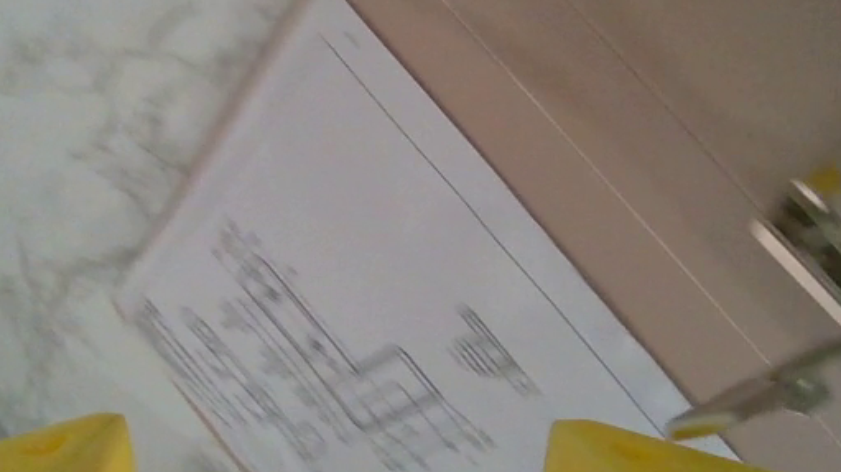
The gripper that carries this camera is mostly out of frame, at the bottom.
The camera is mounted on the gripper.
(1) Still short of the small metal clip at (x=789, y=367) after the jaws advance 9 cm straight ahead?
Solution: no
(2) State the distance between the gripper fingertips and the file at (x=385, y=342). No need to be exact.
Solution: Around 11 cm to the file at (x=385, y=342).
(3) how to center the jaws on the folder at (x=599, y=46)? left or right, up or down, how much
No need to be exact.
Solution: Adjust 5 cm to the right and 5 cm up.
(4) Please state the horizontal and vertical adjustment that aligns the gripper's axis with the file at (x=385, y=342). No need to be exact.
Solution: To center the file at (x=385, y=342) on the tool axis, the gripper moves 1 cm to the right and 6 cm down.
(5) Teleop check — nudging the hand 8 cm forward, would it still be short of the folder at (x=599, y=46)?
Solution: no
